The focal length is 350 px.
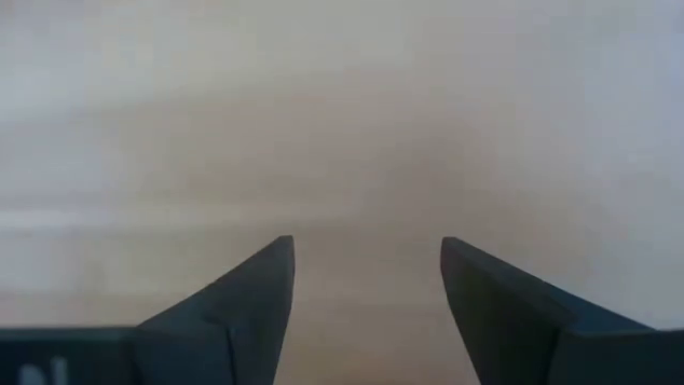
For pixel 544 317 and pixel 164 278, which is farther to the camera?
pixel 164 278

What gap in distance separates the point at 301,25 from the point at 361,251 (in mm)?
95

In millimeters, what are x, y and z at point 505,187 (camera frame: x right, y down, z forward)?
(60, -2, 129)

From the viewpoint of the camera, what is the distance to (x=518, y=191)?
128mm

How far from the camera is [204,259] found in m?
0.164

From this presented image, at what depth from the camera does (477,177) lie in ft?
0.429

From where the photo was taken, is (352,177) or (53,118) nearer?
(352,177)

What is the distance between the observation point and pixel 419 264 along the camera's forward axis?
0.139 meters

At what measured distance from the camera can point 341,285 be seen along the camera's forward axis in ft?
0.486

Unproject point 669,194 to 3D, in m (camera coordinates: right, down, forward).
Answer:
(0.110, 0.001, 0.116)

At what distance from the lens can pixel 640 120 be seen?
0.116 meters

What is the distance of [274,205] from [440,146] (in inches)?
2.88

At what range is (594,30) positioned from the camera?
0.117m

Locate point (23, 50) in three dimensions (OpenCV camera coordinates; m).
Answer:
(-0.163, -0.073, 0.179)

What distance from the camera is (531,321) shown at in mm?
65

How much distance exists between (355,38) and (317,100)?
2.8 cm

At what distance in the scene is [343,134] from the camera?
0.466 ft

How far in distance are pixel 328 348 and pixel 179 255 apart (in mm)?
82

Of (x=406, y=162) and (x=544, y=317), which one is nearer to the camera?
(x=544, y=317)

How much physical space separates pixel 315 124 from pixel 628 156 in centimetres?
11.3

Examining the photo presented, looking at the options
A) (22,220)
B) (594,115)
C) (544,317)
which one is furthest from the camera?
(22,220)

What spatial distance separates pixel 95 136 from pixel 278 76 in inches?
3.99

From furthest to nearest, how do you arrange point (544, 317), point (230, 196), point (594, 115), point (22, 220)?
point (22, 220), point (230, 196), point (594, 115), point (544, 317)
